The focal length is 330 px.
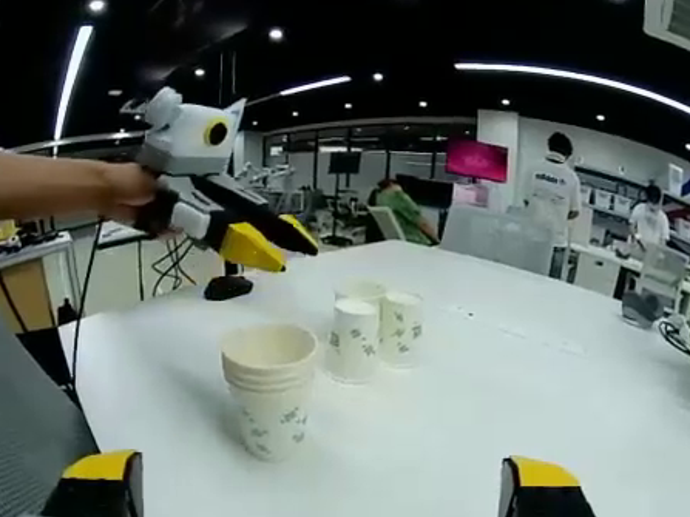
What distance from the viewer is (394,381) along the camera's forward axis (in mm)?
369

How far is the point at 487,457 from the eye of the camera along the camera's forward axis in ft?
0.801

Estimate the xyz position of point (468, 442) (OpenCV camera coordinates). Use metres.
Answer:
(0.126, 0.175, 0.266)

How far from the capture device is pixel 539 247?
1.030m

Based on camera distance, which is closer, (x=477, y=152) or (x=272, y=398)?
(x=272, y=398)

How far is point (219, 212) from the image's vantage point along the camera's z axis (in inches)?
9.68

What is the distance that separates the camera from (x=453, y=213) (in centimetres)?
127.0

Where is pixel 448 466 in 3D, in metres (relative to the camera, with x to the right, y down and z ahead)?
(0.097, 0.180, 0.236)

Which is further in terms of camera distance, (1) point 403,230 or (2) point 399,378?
(1) point 403,230

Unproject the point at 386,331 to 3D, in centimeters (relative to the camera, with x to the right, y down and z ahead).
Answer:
(5.4, 9.1, 40.4)

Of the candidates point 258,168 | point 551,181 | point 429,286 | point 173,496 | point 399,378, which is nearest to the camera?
point 173,496

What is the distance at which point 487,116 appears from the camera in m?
4.522

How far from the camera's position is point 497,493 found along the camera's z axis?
0.656 feet

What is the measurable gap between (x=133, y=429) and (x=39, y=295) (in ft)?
6.333

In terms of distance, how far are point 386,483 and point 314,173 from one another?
5698mm

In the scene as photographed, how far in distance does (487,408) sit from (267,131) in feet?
20.476

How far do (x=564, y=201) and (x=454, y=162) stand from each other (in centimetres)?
119.0

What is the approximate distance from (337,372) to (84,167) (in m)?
0.359

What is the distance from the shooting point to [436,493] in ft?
0.675

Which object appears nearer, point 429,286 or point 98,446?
point 98,446

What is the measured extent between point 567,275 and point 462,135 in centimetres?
354.1

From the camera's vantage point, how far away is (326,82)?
4247 millimetres

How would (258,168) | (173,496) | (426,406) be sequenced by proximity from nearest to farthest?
1. (173,496)
2. (426,406)
3. (258,168)
